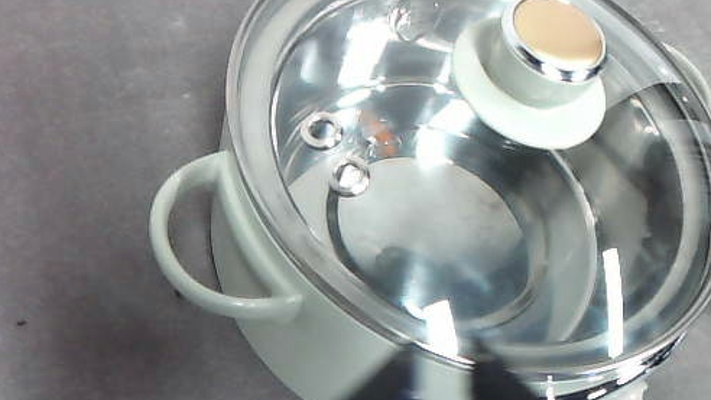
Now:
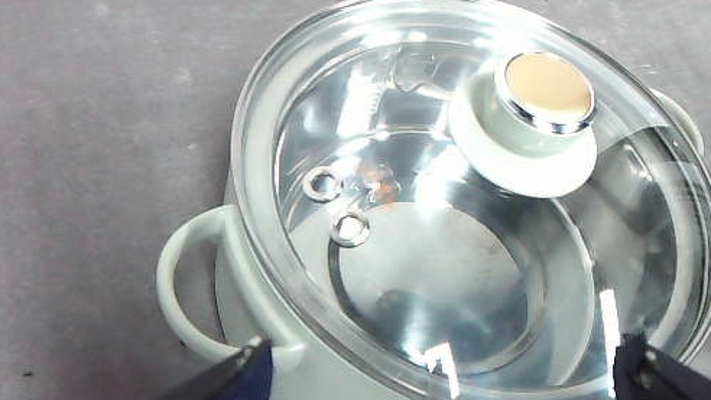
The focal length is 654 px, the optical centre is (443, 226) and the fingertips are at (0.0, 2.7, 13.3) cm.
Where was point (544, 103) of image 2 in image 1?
[553, 49]
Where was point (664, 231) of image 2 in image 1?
[669, 191]
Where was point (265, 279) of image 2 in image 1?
[262, 229]
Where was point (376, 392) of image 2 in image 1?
[376, 345]
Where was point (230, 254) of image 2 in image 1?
[226, 203]
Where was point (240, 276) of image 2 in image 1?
[236, 225]
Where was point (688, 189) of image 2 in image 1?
[697, 148]
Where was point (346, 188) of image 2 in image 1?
[345, 138]
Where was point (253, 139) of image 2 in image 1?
[249, 81]
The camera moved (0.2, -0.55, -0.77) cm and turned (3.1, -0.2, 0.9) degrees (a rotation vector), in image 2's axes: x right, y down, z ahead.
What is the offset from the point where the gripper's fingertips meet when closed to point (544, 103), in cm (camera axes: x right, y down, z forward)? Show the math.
Match in image 1: (553, 49)
Lens distortion: small
Without the rotation = (553, 49) rotated by (-3.1, 0.2, -0.9) degrees = (551, 85)
Shift in y = 85 - 103 = -18 px
Pixels from centre = 85 - 226 = -141 px
Depth = (focal length · move down - pixels from centre · move ahead) / shift = (654 · (-0.55) - (-141) · (-0.77)) / (-18) = (-359.7 - 108.57) / (-18) = -468.27 / (-18) = 26.0 cm
Right of the camera = (x - centre x) · depth / focal length = (544 - 443) · 26.0 / 654 = 4.0 cm
Down from the camera = (y - centre y) · depth / focal length = (103 - 226) · 26.0 / 654 = -4.9 cm
From the fingertips = (right, down, depth) - fingertips = (4.0, -4.9, 26.0) - (0.0, 2.7, 13.3) = (4.0, -7.6, 12.7) cm
If I closed now, would that point be between the fingertips? no
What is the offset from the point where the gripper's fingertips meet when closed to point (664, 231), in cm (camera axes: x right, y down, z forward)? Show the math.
Match in image 1: (669, 191)
Lens distortion: small
Without the rotation = (669, 191) rotated by (-3.1, 0.2, -0.9) degrees = (671, 223)
Shift in y = 223 - 231 = -8 px, too small to triangulate
Estimated depth ≈ 35.5 cm
Right of the camera = (x - centre x) · depth / focal length = (664 - 443) · 35.5 / 654 = 12.0 cm
Down from the camera = (y - centre y) · depth / focal length = (231 - 226) · 35.5 / 654 = 0.3 cm
From the fingertips = (right, down, depth) - fingertips = (12.0, 0.3, 35.5) - (0.0, 2.7, 13.3) = (12.0, -2.4, 22.2) cm
If I closed now, would that point be between the fingertips? no
